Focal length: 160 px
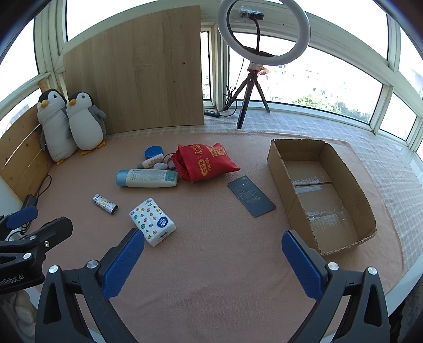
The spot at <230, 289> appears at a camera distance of 20.4 centimeters.
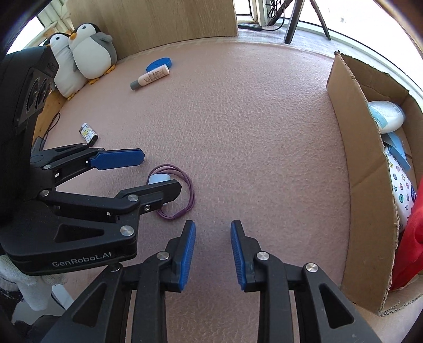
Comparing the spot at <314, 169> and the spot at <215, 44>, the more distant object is the spot at <215, 44>.
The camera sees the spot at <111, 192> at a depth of 17.0 centimeters.
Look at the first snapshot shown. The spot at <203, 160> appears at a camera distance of 32.0 centimeters.
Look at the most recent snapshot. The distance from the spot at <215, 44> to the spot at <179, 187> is 31.7 centimeters.
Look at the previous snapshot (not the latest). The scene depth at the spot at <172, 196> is 32.1 centimeters.
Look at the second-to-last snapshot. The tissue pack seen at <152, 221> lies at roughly 25.4 centimeters from the camera.
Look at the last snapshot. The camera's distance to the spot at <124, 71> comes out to 29.2 centimeters.
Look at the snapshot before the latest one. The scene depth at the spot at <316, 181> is 32.7 centimeters.
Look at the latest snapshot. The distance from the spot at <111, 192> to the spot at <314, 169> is 22.2 centimeters.
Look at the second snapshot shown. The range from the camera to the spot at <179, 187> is 13.5 centimeters.
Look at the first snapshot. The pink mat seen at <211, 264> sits 23.4 centimeters from the camera.
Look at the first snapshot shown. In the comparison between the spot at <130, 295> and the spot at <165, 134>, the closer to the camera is the spot at <130, 295>.
